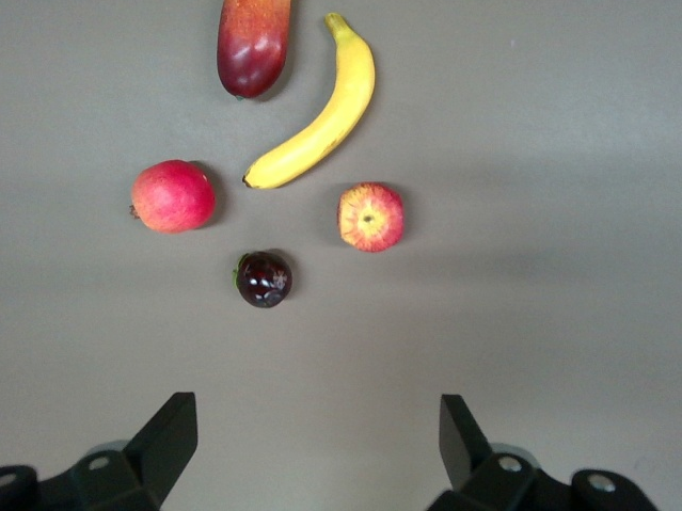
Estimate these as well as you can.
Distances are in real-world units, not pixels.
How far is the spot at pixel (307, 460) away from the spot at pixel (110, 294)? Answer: Around 32.6 cm.
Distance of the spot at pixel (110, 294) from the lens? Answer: Around 49.9 cm.
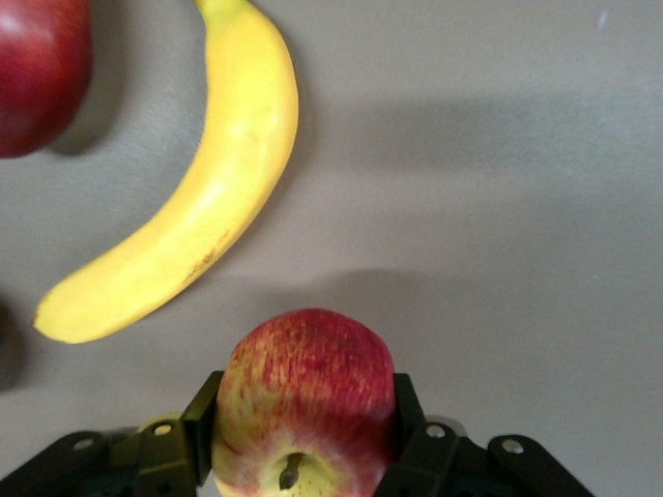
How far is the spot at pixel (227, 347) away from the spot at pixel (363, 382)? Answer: Around 12.3 cm.
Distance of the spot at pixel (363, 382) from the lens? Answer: Around 12.5 cm.
